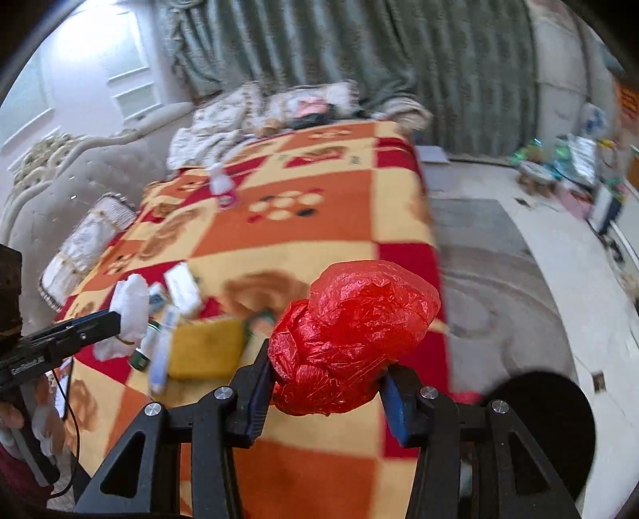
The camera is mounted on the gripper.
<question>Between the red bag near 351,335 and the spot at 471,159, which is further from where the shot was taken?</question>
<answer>The spot at 471,159 is the farther one.</answer>
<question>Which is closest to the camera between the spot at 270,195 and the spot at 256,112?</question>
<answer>That would be the spot at 270,195.</answer>
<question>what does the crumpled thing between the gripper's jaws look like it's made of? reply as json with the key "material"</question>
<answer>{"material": "thin plastic"}</answer>
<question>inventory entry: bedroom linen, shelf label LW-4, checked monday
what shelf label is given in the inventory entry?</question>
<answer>the shelf label is LW-4.</answer>
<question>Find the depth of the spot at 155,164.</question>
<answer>I'd estimate 125.3 centimeters.</answer>
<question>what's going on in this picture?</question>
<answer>a gripper holds a crumpled red plastic bag over a bed with a colourful checked cover, in a bedroom with long curtains and some clutter on the floor.</answer>
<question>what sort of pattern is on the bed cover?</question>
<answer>it has a pattern of big checks with paw prints and other pictures on it.</answer>
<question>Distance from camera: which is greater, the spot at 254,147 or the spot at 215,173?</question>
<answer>The spot at 254,147, I'd say.</answer>
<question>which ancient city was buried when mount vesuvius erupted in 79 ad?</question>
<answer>pompeii</answer>
